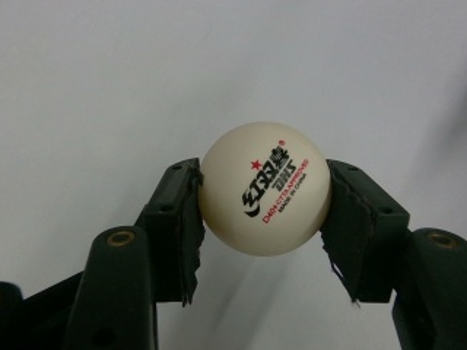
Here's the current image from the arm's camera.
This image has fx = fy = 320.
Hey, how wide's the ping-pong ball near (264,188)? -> About 3.3 cm.
